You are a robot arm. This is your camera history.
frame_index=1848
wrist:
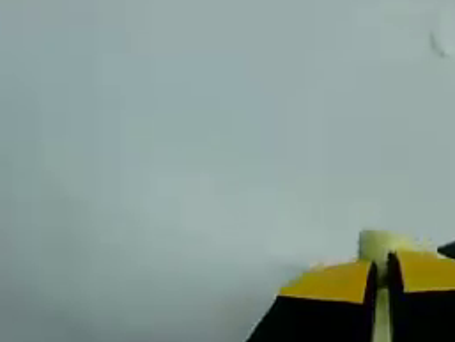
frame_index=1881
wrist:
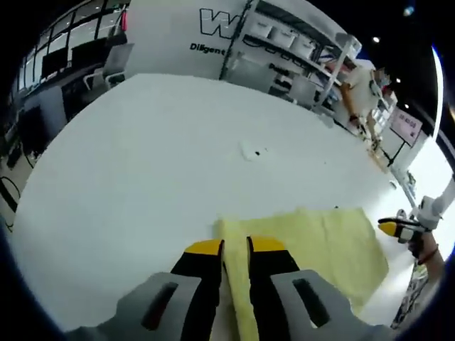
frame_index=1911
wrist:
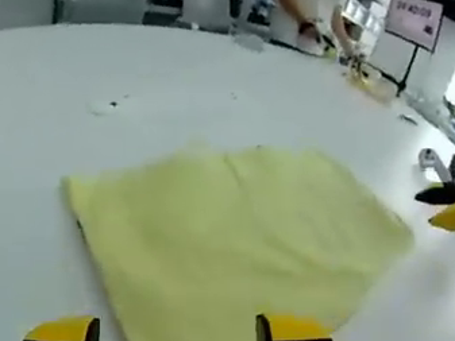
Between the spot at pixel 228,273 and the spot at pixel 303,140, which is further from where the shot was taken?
I'd go with the spot at pixel 303,140.
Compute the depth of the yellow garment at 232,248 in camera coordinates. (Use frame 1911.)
It's about 226 mm away.
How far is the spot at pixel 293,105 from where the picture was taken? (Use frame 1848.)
The camera is 206 mm from the spot at pixel 293,105.
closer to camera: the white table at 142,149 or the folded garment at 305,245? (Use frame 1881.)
It's the folded garment.
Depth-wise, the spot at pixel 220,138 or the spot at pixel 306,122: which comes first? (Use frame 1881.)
The spot at pixel 220,138 is nearer the lens.
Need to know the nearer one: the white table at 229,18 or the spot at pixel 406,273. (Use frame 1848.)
Pretty sure it's the spot at pixel 406,273.
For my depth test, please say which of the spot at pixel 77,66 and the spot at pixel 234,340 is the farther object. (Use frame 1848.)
The spot at pixel 77,66 is the farther one.
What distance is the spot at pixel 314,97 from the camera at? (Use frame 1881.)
1872 mm from the camera.
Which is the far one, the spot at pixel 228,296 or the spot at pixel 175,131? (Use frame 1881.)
Looks like the spot at pixel 175,131.
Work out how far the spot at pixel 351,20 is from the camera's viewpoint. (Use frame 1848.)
Around 233 mm.
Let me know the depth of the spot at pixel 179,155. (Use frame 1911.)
Its depth is about 306 mm.
